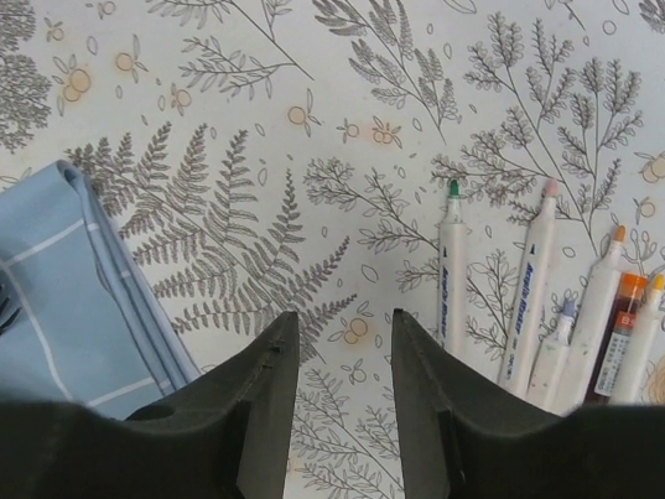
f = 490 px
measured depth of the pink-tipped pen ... 22.7 centimeters
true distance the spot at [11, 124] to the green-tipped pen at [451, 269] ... 22.7 centimeters
